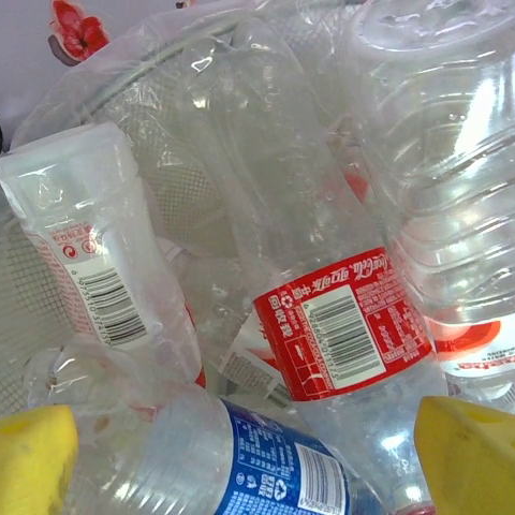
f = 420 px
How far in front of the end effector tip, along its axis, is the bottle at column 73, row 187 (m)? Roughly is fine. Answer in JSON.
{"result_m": 0.09}
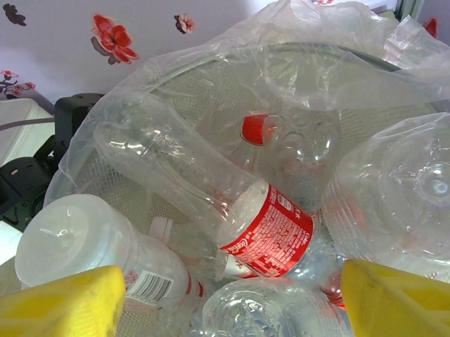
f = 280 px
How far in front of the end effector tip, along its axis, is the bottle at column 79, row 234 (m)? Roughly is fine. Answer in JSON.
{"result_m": 0.04}
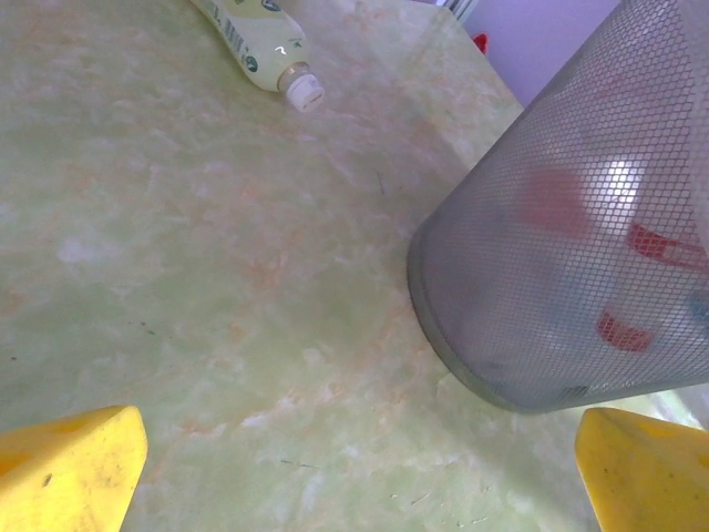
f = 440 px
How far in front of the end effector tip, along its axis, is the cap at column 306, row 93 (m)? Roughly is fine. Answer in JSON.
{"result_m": 0.33}
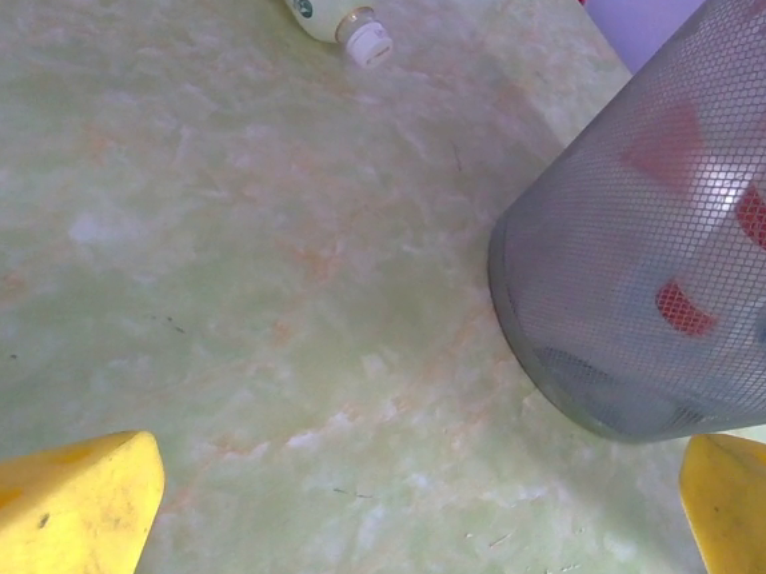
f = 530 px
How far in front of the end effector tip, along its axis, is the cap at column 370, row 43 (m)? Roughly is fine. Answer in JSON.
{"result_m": 0.33}
